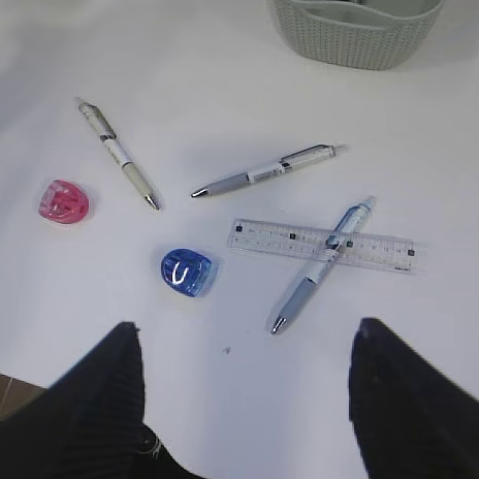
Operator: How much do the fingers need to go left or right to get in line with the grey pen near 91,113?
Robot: Close to 141 mm to the left.
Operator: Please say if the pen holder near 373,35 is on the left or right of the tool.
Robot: My answer: right.
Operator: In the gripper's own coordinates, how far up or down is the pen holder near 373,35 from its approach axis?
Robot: The gripper should go 44 mm up.
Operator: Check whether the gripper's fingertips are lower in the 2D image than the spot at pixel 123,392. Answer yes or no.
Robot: No.
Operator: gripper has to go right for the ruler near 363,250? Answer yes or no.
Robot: Yes
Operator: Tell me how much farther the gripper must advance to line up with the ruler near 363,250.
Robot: Roughly 284 mm ahead of the tips.
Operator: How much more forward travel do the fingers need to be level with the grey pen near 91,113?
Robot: About 406 mm along the axis.
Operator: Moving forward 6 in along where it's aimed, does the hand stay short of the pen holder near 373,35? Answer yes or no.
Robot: Yes
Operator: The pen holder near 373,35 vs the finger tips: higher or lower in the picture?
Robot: The pen holder near 373,35 is higher in the picture.
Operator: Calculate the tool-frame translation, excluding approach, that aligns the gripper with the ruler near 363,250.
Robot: Go 109 mm to the right and 123 mm down.
